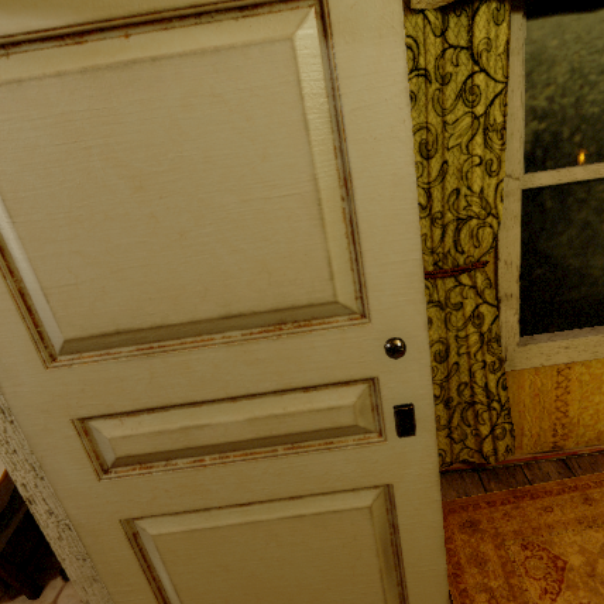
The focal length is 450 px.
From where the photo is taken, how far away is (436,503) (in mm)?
1288

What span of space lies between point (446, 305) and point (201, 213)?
1202mm

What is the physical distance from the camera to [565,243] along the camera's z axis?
6.34 ft

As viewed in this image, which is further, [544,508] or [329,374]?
[544,508]

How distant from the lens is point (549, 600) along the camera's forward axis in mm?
1527

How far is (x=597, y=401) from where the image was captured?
2.07 metres

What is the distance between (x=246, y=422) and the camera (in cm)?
124

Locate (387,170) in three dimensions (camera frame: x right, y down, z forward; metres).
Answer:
(0.19, -0.28, 0.99)

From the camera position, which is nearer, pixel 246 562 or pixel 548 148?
pixel 246 562

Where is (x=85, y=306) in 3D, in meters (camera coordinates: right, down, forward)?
(-0.51, 0.02, 1.16)

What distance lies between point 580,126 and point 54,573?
3.12 meters

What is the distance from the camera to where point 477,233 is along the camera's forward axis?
1734mm

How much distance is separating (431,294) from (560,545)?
1205 mm

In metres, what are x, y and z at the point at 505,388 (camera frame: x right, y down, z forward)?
(0.96, 0.41, 1.99)

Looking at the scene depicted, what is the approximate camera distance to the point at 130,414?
1.28m

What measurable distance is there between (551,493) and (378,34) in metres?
2.08

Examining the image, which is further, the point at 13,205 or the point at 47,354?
the point at 47,354

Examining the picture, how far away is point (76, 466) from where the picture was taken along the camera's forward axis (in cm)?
132

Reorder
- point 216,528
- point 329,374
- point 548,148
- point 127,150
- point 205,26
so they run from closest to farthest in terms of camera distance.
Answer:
1. point 205,26
2. point 127,150
3. point 329,374
4. point 216,528
5. point 548,148

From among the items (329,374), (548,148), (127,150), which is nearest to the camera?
(127,150)

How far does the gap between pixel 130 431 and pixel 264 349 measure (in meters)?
0.46

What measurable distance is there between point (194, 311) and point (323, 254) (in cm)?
35

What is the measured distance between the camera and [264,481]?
51.2 inches
